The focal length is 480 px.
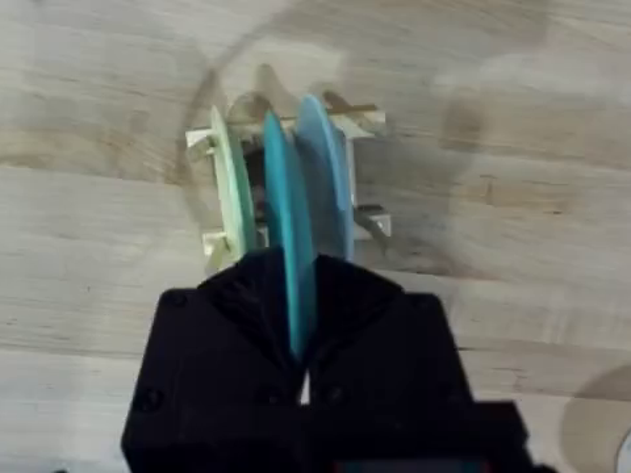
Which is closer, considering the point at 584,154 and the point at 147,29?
the point at 147,29

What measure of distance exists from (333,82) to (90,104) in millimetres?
155

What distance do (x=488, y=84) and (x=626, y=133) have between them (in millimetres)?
104

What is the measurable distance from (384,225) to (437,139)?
0.220ft

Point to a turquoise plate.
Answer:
[289, 225]

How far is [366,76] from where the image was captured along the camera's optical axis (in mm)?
309

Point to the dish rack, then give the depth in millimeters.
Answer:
(363, 125), 305 millimeters

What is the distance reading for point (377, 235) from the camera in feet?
1.087

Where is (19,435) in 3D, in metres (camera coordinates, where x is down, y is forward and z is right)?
(0.154, 0.364, -0.229)

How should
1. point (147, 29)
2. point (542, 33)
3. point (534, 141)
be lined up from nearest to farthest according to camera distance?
point (147, 29) → point (542, 33) → point (534, 141)

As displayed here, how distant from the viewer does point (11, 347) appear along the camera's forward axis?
1.124 feet

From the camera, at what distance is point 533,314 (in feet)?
1.213

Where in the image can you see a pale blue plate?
(327, 171)

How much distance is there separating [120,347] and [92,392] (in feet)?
0.146

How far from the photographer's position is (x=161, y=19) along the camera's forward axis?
288mm

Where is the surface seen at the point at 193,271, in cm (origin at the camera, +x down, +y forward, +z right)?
(2.5, 33.8, -8.6)

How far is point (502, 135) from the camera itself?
32.8 centimetres

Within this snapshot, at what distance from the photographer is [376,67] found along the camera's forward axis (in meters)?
0.308

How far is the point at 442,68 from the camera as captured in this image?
12.26 inches

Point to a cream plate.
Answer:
(232, 191)
